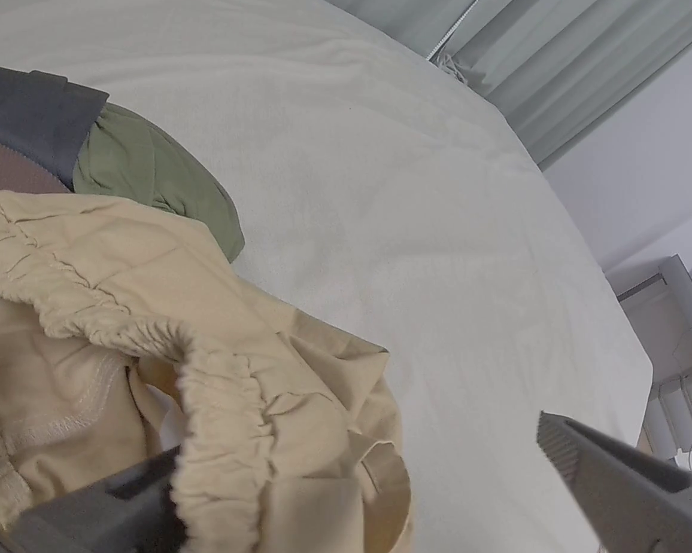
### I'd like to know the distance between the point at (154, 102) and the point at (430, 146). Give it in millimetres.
Somewhere around 454 millimetres.

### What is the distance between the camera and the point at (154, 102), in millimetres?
Looks like 251 millimetres.

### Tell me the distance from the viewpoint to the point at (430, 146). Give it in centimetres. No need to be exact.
54 centimetres from the camera.

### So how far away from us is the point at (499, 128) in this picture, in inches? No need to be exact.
Roughly 43 inches from the viewpoint.

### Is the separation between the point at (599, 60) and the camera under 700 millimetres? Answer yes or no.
no

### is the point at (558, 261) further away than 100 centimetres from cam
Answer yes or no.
no

